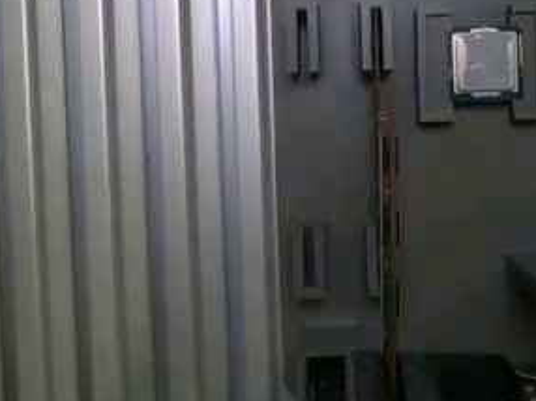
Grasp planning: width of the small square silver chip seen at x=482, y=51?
0.033 m
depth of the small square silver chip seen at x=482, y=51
0.363 m
